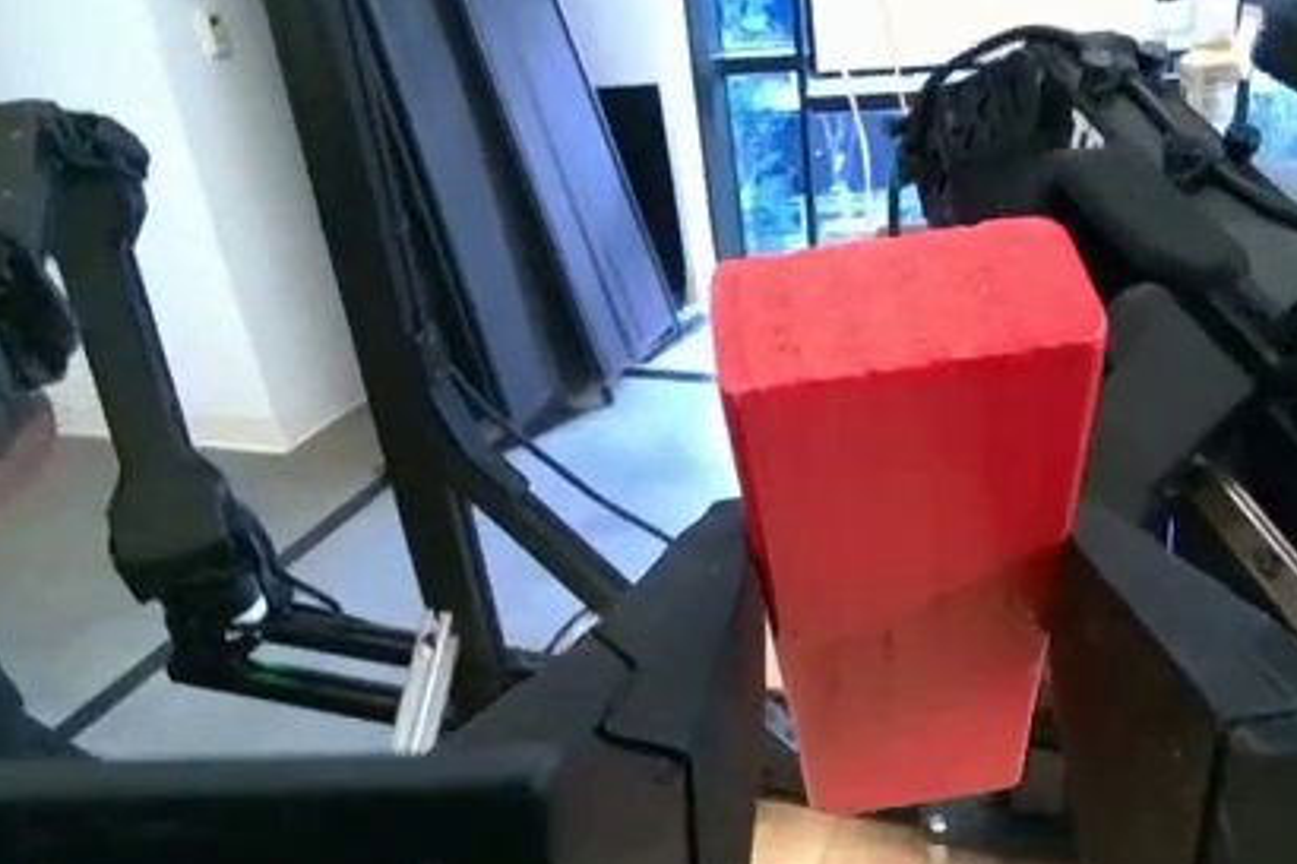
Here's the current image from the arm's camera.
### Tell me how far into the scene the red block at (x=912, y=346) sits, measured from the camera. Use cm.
7.8 centimetres

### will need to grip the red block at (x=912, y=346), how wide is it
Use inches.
1.1 inches

